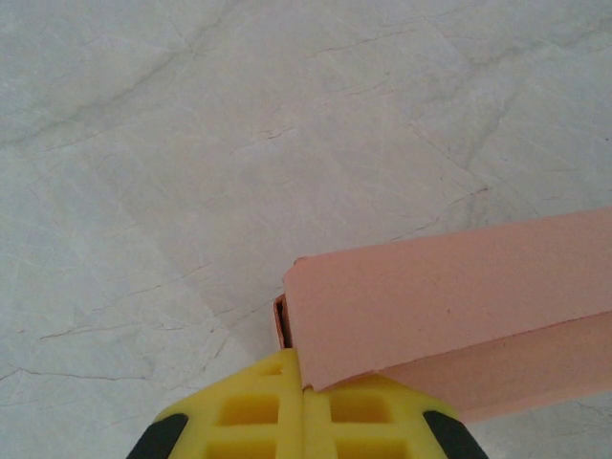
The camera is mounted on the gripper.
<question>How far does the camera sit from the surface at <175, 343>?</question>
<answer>18.7 cm</answer>
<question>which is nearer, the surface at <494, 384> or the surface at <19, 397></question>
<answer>the surface at <494, 384></answer>
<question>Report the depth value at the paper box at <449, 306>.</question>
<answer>7.9 cm</answer>
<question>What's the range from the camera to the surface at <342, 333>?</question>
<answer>7.9 cm</answer>
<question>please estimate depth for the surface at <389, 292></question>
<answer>8.5 cm</answer>
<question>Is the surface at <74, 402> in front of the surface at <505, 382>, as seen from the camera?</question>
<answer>no</answer>
